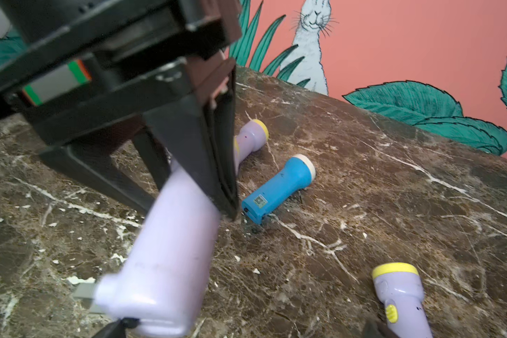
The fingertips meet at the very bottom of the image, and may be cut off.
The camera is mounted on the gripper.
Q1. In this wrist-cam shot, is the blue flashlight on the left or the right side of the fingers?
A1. Relative to my fingers, the blue flashlight is on my right.

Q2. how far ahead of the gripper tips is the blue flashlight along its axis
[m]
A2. For the fingertips to be even with the blue flashlight, the arm must advance 0.256 metres.

